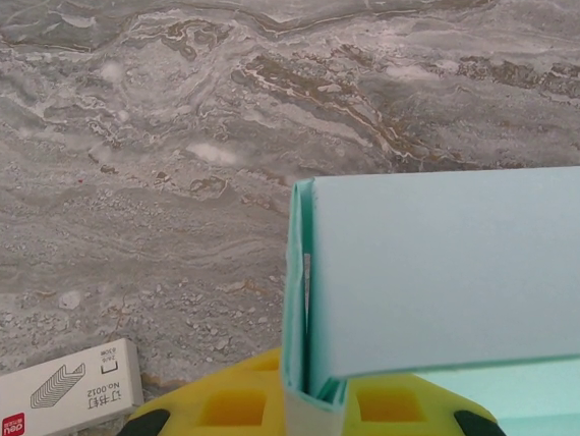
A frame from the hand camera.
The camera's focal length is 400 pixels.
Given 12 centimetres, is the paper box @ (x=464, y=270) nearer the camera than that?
yep
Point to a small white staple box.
(x=65, y=394)
